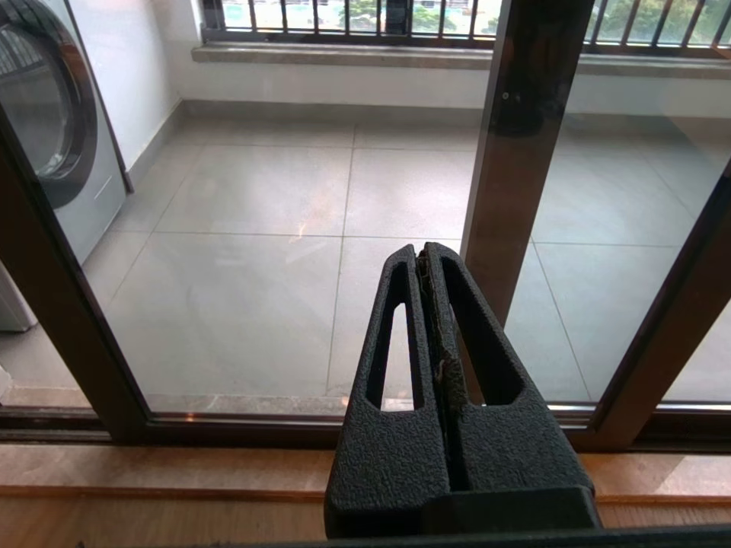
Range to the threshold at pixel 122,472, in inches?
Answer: From the lens, the threshold at pixel 122,472 is about 35.9 inches away.
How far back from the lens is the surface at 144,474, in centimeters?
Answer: The surface at 144,474 sits 90.7 centimeters from the camera.
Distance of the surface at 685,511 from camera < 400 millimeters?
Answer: Nope
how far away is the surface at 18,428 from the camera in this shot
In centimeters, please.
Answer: The surface at 18,428 sits 98.6 centimeters from the camera.
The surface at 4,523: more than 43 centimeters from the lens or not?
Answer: Yep
